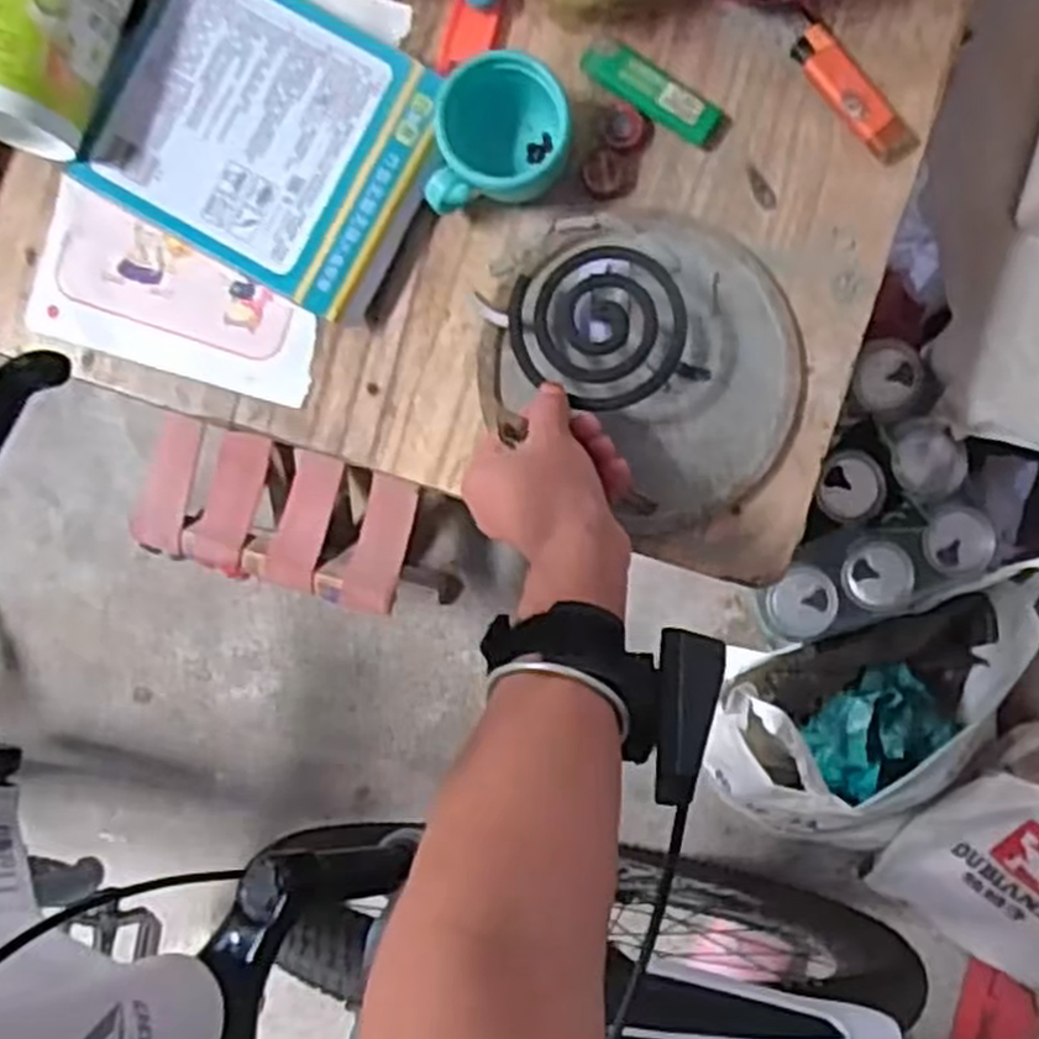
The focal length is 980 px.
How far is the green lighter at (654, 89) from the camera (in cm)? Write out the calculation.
Endpoints: (586, 49), (721, 136)
Actual size ~ 8.8 cm
Size in the image = sqrt((721 - 586)**2 + (136 - 49)**2) = 161 px
Distance = focal length * actual size / size in the image = 980 * 8.8 / 161 = 53.6 cm
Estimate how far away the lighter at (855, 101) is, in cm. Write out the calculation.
Endpoints: (799, 34), (903, 156)
Actual size ~ 8.8 cm
Size in the image = sqrt((903 - 799)**2 + (156 - 34)**2) = 160 px
Distance = focal length * actual size / size in the image = 980 * 8.8 / 160 = 53.9 cm
